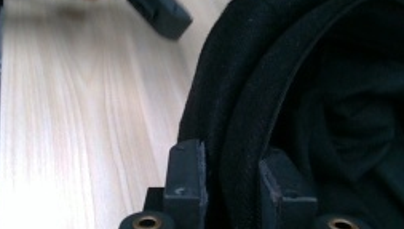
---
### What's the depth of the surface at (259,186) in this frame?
8 cm

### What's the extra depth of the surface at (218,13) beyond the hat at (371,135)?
17 cm

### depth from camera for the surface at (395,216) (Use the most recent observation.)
18 cm

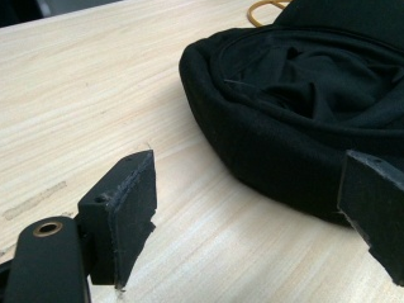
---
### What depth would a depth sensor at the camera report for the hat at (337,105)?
21 cm

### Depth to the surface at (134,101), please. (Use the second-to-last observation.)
28 cm

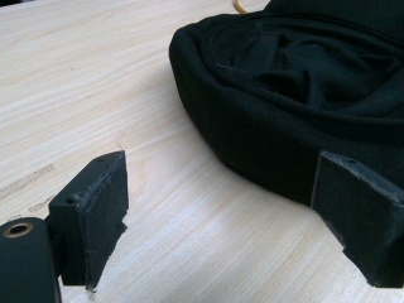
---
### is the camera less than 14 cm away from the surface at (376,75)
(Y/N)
N

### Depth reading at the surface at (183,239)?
16 cm

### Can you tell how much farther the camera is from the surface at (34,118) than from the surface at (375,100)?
4 cm

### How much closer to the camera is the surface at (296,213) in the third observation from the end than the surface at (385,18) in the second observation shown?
18 cm

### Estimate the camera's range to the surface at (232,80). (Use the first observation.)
10 cm

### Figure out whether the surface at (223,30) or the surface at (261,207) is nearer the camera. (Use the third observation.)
The surface at (261,207)

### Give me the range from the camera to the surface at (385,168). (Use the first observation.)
18 cm

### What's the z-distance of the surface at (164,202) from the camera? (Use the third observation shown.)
18 cm

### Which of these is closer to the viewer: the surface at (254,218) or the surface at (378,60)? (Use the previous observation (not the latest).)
The surface at (254,218)

